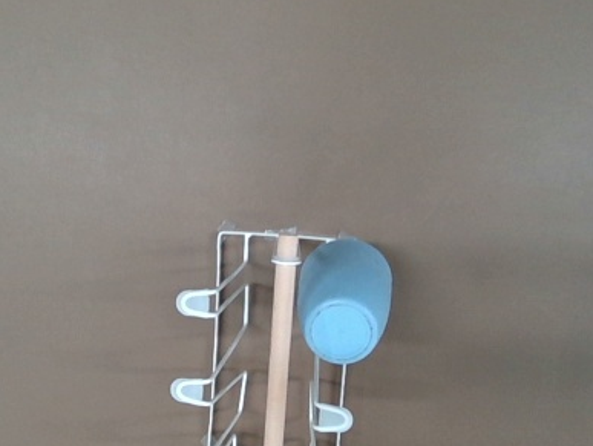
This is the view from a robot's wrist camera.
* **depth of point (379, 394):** 588 mm
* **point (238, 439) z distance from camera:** 589 mm
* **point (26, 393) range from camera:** 585 mm
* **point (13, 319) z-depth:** 582 mm
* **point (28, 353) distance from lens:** 583 mm
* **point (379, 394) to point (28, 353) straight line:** 362 mm
